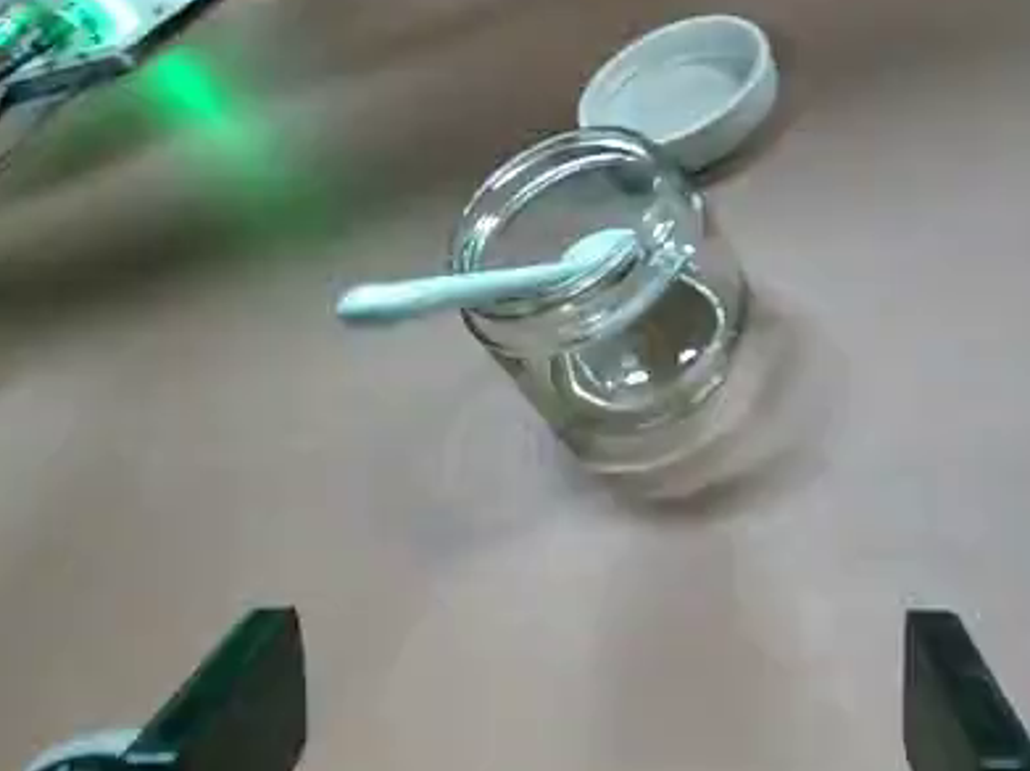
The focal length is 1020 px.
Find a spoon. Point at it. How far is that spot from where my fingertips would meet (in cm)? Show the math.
Where the fingertips would meet: at (611, 616), depth ≈ 15.6 cm
Spoon: at (375, 301), depth ≈ 25.8 cm
Forward = object depth − fingertip depth = 25.8 − 15.6 = 10.2 cm
Right of the fingertips ≈ -6.5 cm
Down from the fingertips ≈ -4.4 cm
Total distance = √(forward² + right² + down²) = √(10.2² + (-6.5)² + (-4.4)²) = 12.9 cm
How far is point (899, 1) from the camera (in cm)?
43.3
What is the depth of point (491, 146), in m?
0.487
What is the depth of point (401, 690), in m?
0.293
